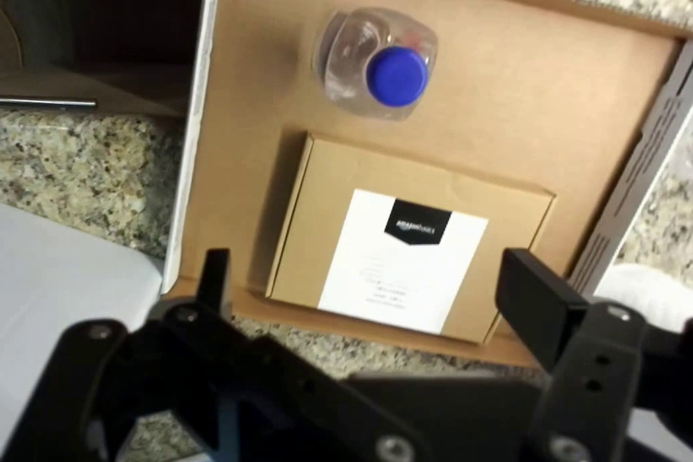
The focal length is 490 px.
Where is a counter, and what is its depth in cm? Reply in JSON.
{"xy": [64, 173], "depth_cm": 46.6}
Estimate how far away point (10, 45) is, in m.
1.227
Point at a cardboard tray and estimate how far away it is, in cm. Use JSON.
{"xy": [501, 99], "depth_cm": 43.5}
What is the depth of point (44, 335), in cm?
34.3
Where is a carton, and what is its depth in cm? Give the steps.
Pixel: (408, 240)
Edge pixels: (390, 325), (429, 162)
Size in pixels = √((429 − 390)² + (325 − 162)²) = 168 px
True size ≈ 16.6 cm
Distance from the camera = focal length × true size ÷ size in pixels = 490 × 16.6 ÷ 168 = 48.4 cm
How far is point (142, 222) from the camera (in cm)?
48.4
